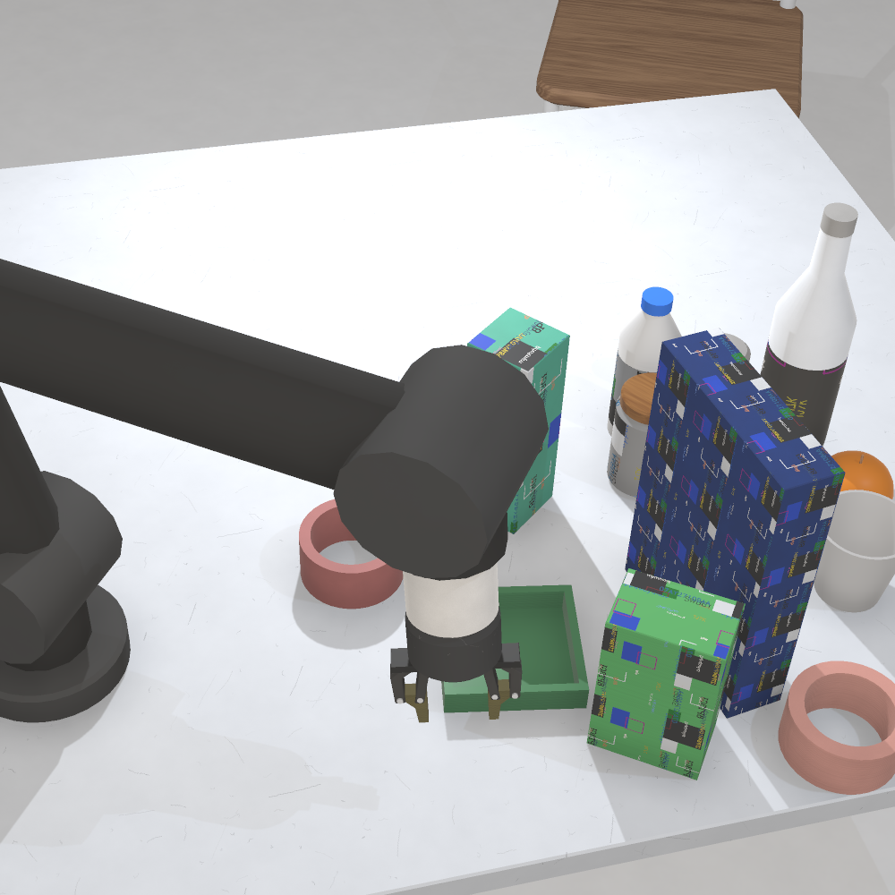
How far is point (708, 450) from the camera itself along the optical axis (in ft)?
4.080

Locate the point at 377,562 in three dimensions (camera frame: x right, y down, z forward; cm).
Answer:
(-6.3, 10.3, 139.0)

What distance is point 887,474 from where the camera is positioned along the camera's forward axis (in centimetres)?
147.7

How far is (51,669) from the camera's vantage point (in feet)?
4.283

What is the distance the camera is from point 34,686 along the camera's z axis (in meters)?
1.292

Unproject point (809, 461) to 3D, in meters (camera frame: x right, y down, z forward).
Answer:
(0.273, 0.010, 1.171)

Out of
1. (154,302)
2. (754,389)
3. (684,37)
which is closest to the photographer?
(754,389)

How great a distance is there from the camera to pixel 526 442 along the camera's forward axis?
3.401ft

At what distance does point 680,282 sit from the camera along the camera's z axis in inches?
70.64

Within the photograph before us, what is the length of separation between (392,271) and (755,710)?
704mm

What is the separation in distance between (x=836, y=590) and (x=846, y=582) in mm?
19

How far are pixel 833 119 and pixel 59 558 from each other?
2601 millimetres

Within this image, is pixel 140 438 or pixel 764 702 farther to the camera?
pixel 140 438

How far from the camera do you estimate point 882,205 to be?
317.5 cm

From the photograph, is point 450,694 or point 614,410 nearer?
point 450,694

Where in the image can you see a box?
(734, 504)

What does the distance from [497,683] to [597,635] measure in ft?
0.865

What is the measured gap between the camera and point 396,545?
3.374 feet
